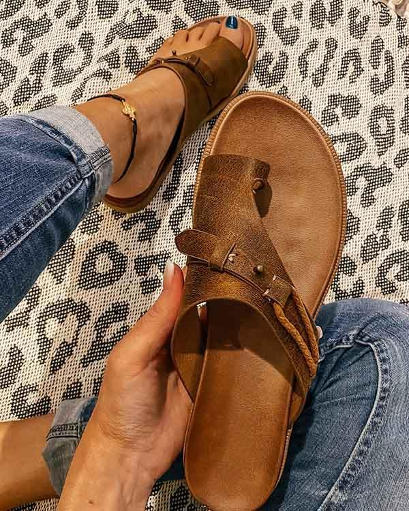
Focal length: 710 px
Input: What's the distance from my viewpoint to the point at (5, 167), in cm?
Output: 51
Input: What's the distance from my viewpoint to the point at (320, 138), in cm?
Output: 60
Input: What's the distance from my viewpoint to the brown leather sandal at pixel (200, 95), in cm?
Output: 72
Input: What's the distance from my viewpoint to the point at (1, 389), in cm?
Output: 72
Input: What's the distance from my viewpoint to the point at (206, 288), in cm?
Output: 54
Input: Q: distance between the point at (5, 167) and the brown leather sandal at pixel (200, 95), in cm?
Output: 27
